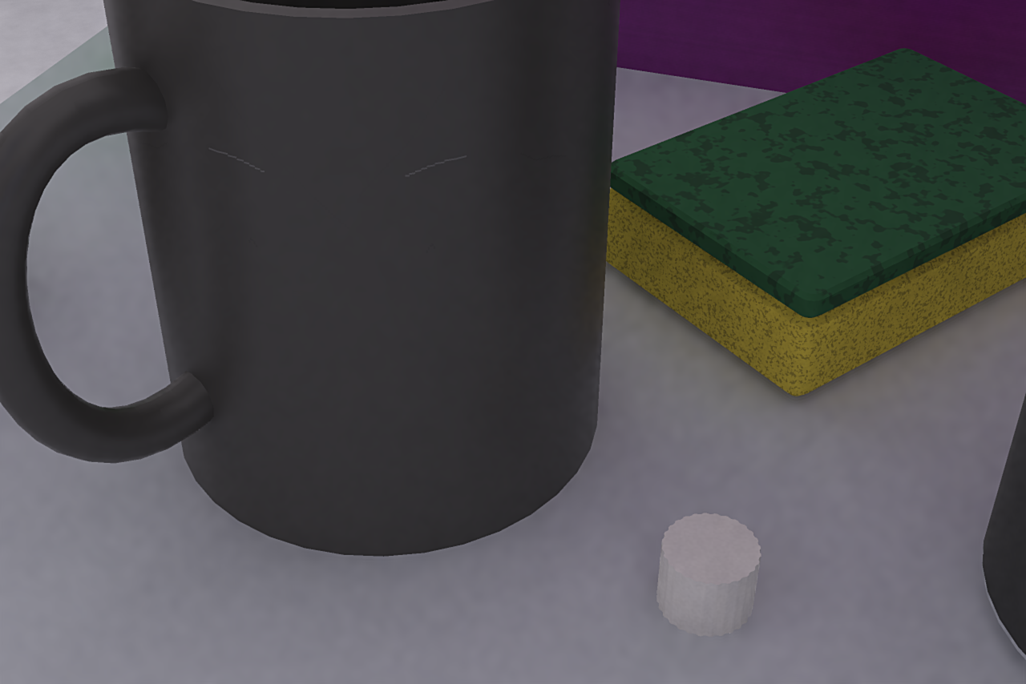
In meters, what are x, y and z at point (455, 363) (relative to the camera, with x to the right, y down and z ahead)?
(-0.010, 0.004, 0.251)

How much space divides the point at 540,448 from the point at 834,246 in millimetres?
81

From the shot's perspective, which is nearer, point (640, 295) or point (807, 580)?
point (807, 580)

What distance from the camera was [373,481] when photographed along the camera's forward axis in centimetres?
26.4

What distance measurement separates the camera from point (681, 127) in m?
0.40

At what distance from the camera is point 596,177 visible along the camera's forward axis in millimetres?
256

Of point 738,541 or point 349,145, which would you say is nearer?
point 349,145

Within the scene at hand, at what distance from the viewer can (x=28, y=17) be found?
6.731 feet

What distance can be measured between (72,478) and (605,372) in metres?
0.11

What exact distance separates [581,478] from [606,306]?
5.8cm

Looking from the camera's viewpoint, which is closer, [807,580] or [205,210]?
[205,210]

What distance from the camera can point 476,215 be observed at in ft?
0.77

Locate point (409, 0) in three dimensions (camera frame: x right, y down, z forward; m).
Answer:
(-0.021, -0.069, 0.297)

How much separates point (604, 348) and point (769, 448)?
46 mm

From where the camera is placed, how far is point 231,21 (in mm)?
212

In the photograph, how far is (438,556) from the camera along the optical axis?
276 millimetres

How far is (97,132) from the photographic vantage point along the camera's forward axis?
0.22 metres
